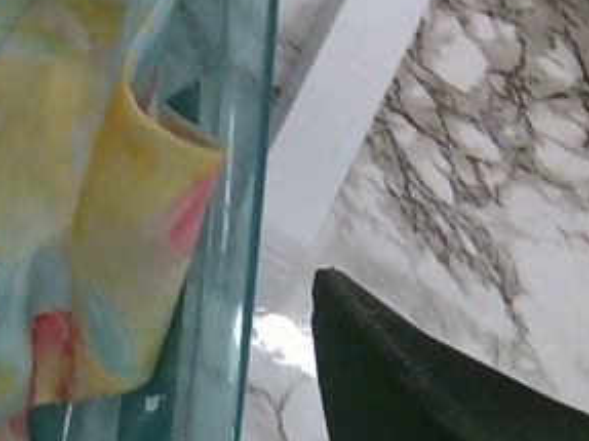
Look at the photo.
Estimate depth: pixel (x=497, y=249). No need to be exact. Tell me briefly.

Maybe 322mm.

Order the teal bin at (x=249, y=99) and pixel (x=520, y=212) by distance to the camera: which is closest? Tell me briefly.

It looks like the teal bin at (x=249, y=99) is nearer.

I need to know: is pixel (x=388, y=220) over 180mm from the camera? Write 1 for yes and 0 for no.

1

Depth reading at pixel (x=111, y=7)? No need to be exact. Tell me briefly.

228mm.

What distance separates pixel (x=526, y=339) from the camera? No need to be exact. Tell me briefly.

324mm.

